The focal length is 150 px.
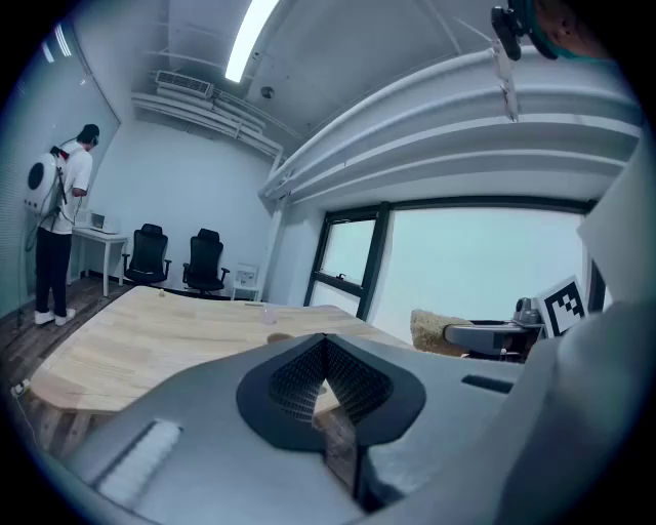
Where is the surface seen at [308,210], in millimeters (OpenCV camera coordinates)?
(-245, -662, 2058)

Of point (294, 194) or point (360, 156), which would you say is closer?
point (360, 156)

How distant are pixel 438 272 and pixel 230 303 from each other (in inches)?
57.11

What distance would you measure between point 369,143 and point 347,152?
0.212 m

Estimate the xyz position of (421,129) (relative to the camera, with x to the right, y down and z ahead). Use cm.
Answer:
(58.6, -79.1, 68.9)

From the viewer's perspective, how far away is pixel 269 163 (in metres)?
2.570

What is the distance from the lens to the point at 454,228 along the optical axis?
0.979 metres

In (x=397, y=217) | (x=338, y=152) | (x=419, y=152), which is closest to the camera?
(x=419, y=152)

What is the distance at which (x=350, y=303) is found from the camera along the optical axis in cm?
160.8

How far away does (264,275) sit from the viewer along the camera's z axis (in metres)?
2.385

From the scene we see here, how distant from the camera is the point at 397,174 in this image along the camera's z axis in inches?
42.02

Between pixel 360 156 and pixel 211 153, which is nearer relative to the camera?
pixel 360 156

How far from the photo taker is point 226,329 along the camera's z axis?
53.1cm

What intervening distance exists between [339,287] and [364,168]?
1.267m

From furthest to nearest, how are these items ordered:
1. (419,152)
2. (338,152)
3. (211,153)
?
(211,153)
(338,152)
(419,152)

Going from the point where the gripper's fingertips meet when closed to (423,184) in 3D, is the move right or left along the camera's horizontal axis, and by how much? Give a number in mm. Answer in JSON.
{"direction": "right", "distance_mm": 699}

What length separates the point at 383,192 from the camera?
124.1cm

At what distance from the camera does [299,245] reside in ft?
6.682

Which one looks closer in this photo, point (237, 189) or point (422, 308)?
point (422, 308)

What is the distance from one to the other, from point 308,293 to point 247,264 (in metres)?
1.294

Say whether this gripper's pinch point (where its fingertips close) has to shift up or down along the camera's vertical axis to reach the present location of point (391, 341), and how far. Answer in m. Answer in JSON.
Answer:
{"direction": "down", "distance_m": 0.419}

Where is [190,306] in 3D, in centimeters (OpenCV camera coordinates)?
(-66.1, 23.1, 59.3)

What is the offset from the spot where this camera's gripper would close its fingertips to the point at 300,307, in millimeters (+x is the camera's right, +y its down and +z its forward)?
(-190, 298, 975)

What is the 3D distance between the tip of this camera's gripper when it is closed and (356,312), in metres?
1.526

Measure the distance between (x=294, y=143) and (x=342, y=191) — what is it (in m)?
1.842

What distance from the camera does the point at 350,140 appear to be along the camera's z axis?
102.1cm

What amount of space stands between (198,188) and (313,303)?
2528 millimetres
